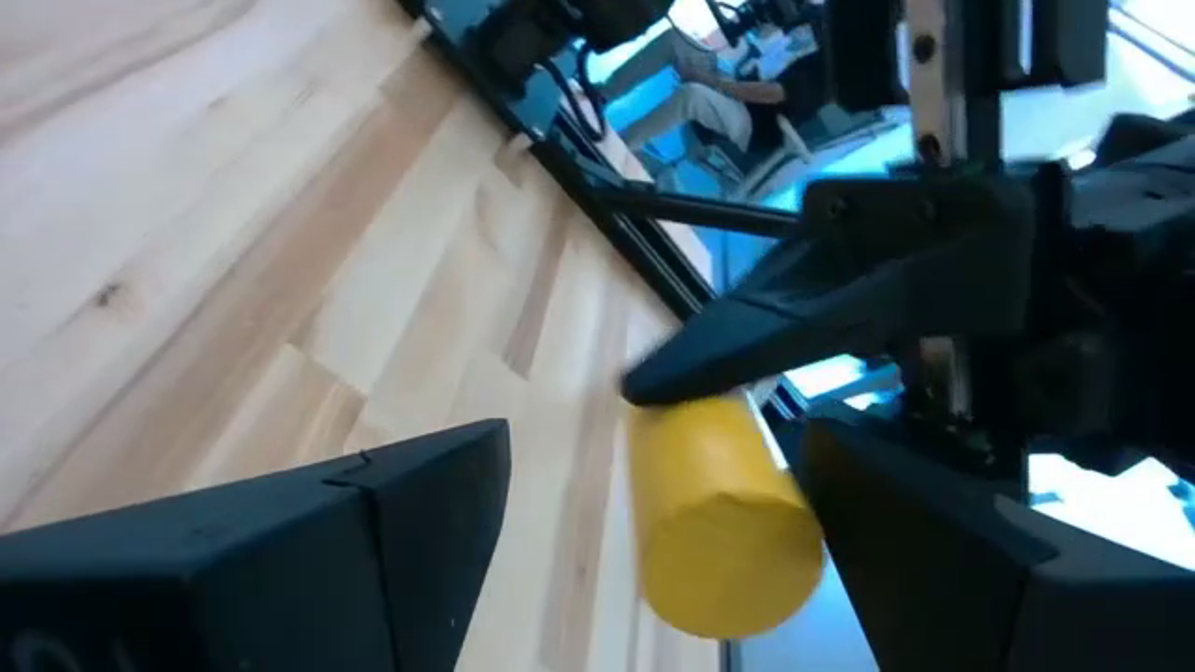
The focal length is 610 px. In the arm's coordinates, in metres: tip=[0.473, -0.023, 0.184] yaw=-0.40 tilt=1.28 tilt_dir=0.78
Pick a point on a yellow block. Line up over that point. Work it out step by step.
Yellow block: at (729, 531)
Going straight down, the gripper lands at: (659, 448)
Error right in the image ~ 0.007 m
Error up in the image ~ -0.016 m
Image right, in the arm's axes = (cos(yaw), sin(yaw)) = (cos(-0.40), sin(-0.40)) = (0.921, -0.389)
Image up, in the arm's axes = (-sin(yaw), cos(yaw)) = (0.389, 0.921)
Move = error right * image right + error up * image up = 0.007 * (0.921, -0.389) + (-0.016) * (0.389, 0.921) = (0.000, -0.017) m
Target = tip + move = (0.473, -0.023) + (0.000, -0.017) = (0.473, -0.040) m
Distance to move = sqrt(0.000**2 + (-0.017)**2) = 0.017 m
Lined up already (within 0.02 m)? 0.017 < 0.02, so yes
